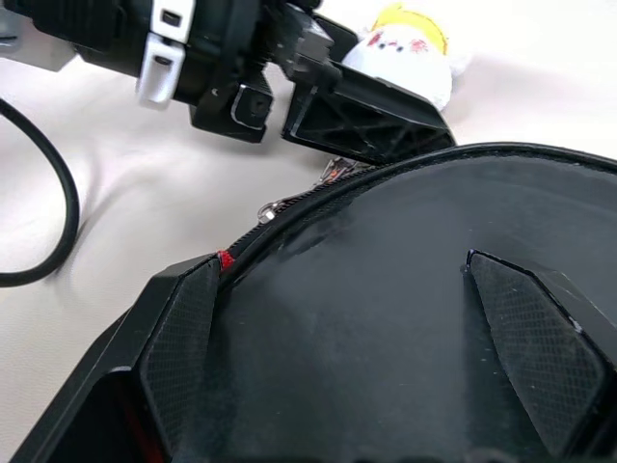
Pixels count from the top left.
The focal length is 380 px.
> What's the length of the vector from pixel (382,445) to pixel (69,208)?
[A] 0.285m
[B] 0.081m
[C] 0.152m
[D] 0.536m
C
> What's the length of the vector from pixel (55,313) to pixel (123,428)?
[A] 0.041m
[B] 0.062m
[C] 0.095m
C
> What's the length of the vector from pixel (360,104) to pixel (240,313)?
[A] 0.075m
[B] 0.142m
A
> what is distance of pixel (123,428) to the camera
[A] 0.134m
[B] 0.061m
B
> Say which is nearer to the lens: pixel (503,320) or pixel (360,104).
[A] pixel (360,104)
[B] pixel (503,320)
B
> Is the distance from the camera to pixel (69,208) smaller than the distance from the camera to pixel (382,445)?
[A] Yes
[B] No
B
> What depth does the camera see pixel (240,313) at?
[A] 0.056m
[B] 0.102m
B
